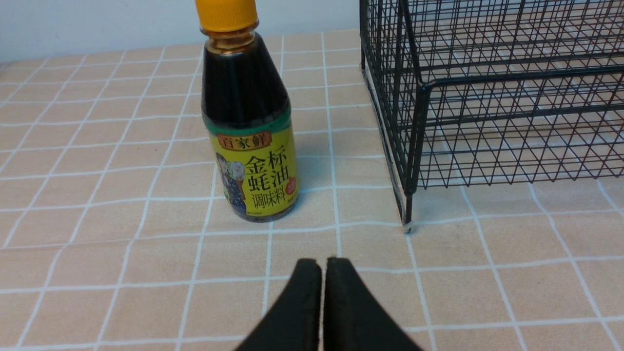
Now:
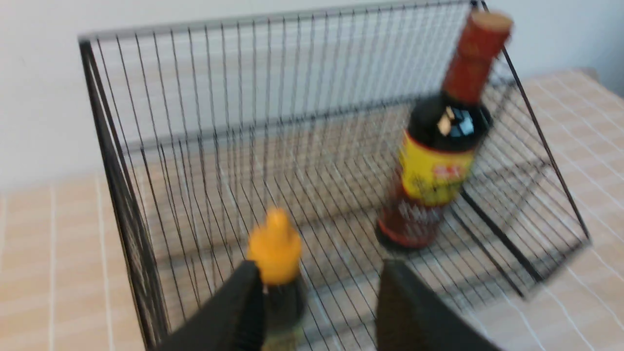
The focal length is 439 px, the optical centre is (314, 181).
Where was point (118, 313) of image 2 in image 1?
[325, 94]
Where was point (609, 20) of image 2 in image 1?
out of view
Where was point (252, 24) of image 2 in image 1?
out of view
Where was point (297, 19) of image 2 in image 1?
out of view
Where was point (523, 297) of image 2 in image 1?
out of view
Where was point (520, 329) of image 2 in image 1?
out of view
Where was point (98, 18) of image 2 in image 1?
out of view
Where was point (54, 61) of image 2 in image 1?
out of view
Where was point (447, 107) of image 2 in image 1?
out of view
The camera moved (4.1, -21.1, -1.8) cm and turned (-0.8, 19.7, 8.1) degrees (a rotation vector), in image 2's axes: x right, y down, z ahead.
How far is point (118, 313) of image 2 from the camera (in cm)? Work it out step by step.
In image 1: (325, 94)
Lens distortion: small
With the camera's turn undone = (325, 94) rotated by (0.8, -19.7, -8.1) degrees = (155, 93)
Parallax in y = 93 - 313 = -220 px
Pixels from centre = 93 - 181 = -88 px
Depth = (focal length · move down - pixels from centre · move ahead) / parallax = (439 · (-21.1) - (-88) · (-1.8)) / (-220) = (-9262.9 - 158.4) / (-220) = -9421.3 / (-220) = 42.8 cm
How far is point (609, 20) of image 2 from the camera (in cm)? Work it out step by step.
In image 1: out of view, so can't triangulate
Depth ≈ 73.2 cm
